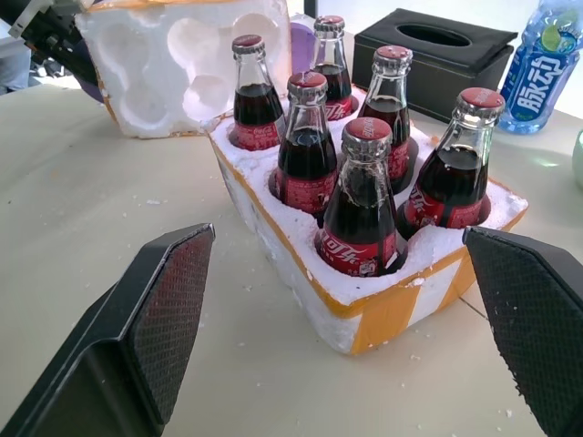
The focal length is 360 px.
Q1. What's the z-distance of the point at column 537, row 411 from the camera, in millimeters? Tell me briefly.
A1. It's roughly 70 mm from the lens.

Q2. Going by depth from the camera, is the point at column 395, row 252 the nearer one relative to the point at column 512, row 342? Return a boolean.
A2. False

Q3. Tell me how far into the scene the point at column 192, row 22 sits, measured from the camera. Answer in millimeters. Tell me briefly.
A3. I'd estimate 423 mm.

Q4. Estimate the distance that separates the point at column 350, row 251 and the point at column 512, row 342. Answer in millimeters. Tell me briefly.
A4. I get 147 mm.

Q5. Distance of the point at column 192, row 22 relative to the point at column 537, row 411, in millimeters? Tell me briefly.
A5. Best guess: 473 mm.

